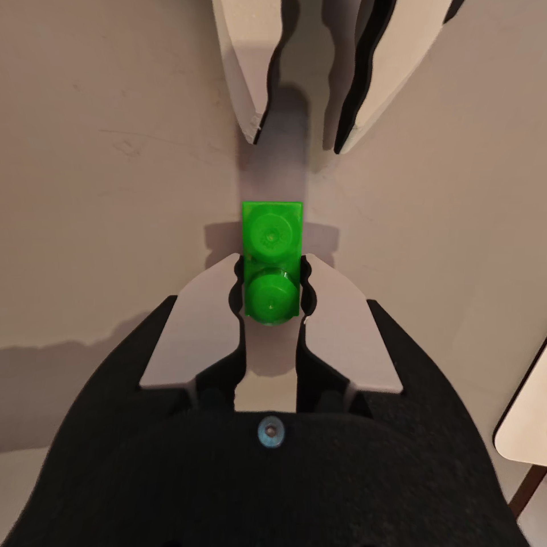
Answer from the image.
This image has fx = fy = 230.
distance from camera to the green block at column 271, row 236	10.1 centimeters
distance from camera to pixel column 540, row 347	20.2 centimeters
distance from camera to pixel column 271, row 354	20.3 centimeters
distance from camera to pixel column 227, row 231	17.7 centimeters
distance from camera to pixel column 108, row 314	19.3 centimeters
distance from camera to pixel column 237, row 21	7.9 centimeters
